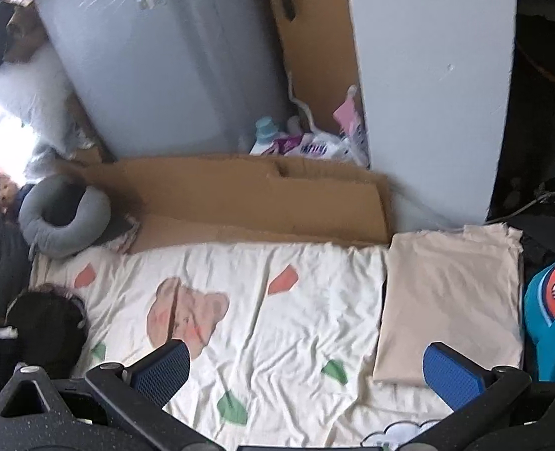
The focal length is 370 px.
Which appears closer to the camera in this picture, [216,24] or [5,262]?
[216,24]

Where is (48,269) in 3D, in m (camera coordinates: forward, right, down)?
(0.987, -0.704, 0.119)

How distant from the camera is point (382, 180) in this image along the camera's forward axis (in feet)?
2.268

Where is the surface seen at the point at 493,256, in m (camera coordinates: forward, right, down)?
(0.640, 0.417, 0.054)

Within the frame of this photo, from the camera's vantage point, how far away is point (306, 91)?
3.188 ft

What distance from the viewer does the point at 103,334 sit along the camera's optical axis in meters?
0.864

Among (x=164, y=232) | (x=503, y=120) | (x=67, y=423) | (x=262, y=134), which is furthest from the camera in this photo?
(x=164, y=232)

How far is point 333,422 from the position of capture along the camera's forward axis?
0.591m

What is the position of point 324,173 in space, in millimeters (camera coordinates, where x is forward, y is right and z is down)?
(766, 95, -108)

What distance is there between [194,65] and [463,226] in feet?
2.184

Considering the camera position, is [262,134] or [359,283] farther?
[262,134]

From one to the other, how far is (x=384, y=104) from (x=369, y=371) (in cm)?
47.6

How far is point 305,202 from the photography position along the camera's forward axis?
79.3 cm

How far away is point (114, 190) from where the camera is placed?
1102 millimetres

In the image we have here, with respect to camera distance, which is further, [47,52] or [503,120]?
[47,52]

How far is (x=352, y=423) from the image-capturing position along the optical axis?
22.90 inches

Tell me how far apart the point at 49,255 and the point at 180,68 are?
25.85 inches

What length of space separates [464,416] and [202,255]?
0.912 metres

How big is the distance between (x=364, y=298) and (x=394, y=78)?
433 millimetres

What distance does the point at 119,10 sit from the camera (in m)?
0.665

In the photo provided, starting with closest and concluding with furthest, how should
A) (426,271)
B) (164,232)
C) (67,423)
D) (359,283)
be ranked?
(67,423)
(426,271)
(359,283)
(164,232)

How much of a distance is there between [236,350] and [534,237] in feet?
2.069

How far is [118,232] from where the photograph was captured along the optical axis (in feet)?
3.511
